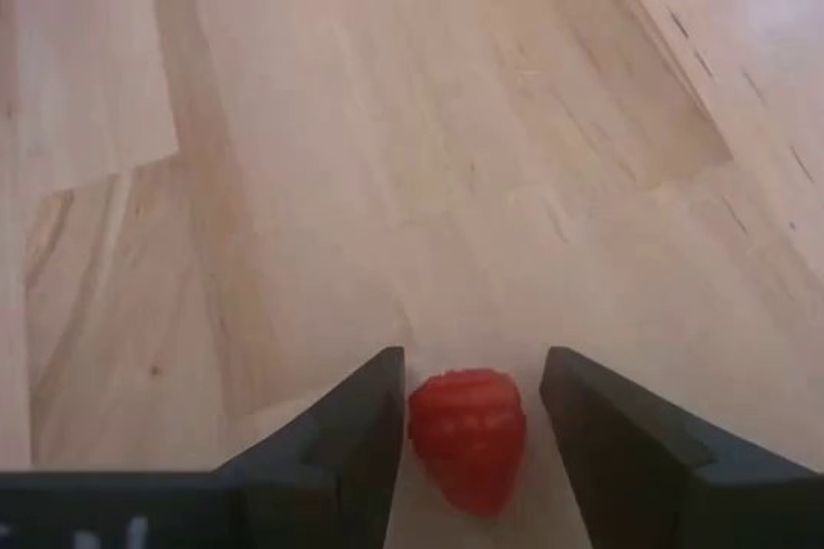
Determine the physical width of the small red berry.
2.2 cm
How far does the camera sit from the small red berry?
9.2 cm
